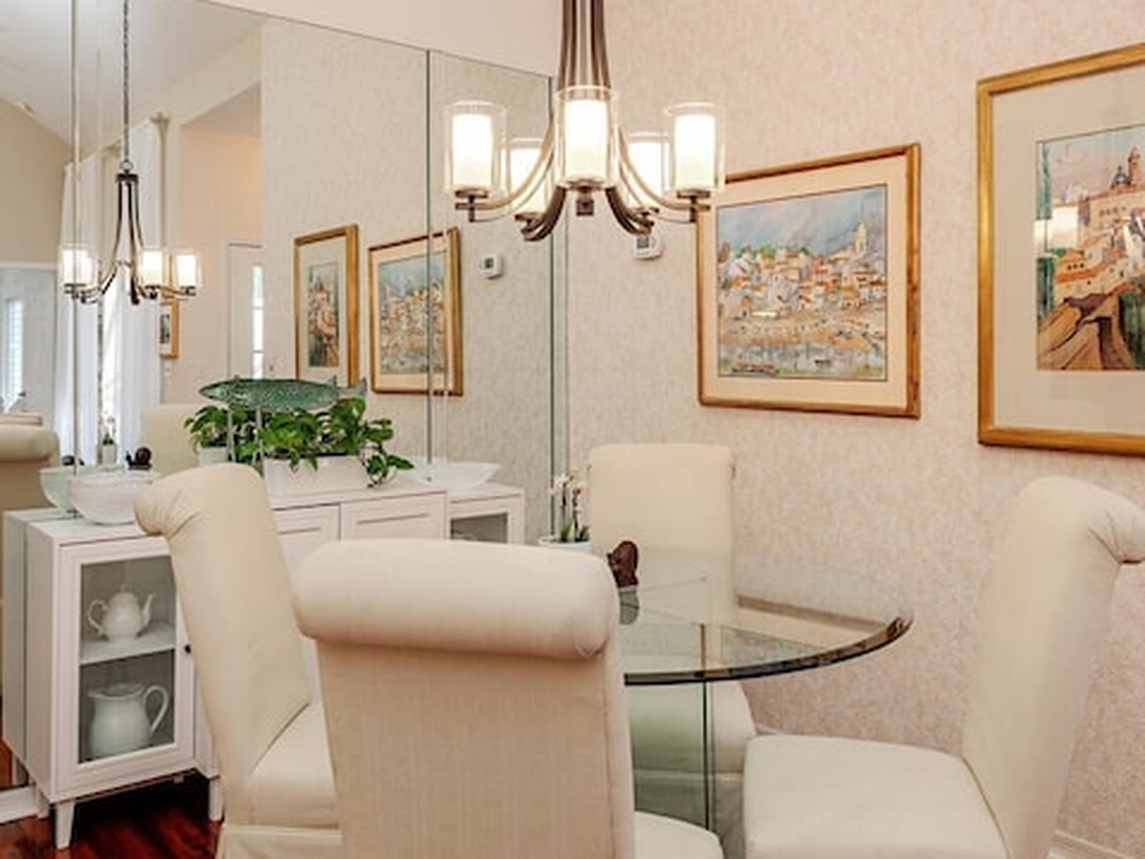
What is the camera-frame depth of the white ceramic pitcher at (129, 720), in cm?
265.6
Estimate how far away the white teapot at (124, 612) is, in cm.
268.8
